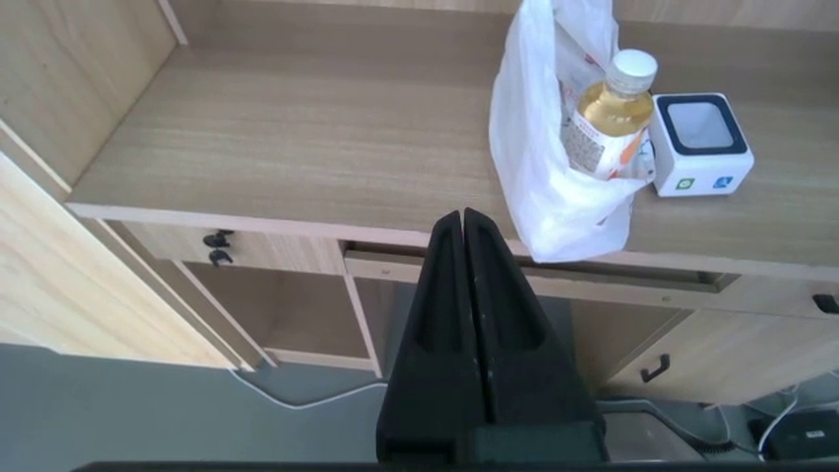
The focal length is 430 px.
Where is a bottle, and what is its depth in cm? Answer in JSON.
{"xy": [610, 119], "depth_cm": 39.6}
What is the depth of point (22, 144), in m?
0.46
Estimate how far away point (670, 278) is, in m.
0.58
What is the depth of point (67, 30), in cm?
49.6
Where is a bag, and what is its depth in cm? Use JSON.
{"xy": [569, 207], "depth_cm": 38.7}
